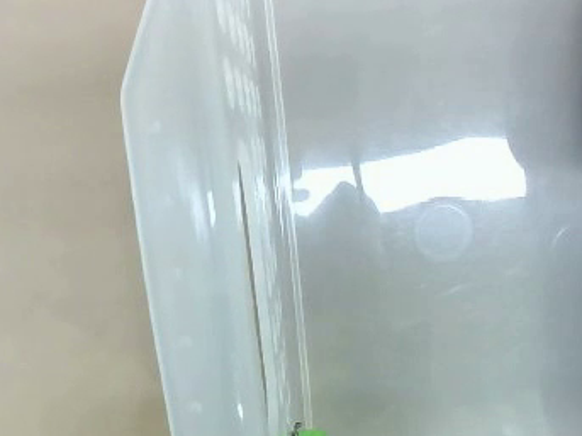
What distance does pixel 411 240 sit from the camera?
6.25 inches

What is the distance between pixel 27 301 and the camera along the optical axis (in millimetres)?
170

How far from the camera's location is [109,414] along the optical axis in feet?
0.578

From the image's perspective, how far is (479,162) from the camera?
0.155m

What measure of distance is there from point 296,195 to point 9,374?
106 mm

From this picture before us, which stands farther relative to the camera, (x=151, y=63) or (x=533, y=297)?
(x=533, y=297)

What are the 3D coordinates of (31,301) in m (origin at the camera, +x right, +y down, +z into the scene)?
(-0.077, 0.024, 0.170)

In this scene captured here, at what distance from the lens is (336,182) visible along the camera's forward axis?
0.155m

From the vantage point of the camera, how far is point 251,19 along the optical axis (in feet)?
0.475

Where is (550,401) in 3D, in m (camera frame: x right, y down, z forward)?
(0.078, 0.053, 0.166)

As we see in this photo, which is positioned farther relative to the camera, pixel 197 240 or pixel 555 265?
pixel 555 265

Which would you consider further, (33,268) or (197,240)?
(33,268)

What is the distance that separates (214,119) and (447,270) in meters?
0.099

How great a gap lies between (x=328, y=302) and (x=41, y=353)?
0.088 m

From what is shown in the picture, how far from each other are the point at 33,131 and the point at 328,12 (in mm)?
87

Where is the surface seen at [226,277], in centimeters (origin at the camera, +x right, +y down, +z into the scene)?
(-0.9, 0.8, 8.2)

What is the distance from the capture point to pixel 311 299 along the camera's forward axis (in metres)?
0.163

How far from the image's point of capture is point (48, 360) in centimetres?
17.4

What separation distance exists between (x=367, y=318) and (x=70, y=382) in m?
0.092

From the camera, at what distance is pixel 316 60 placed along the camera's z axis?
0.150 metres

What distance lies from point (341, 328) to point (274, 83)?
67mm
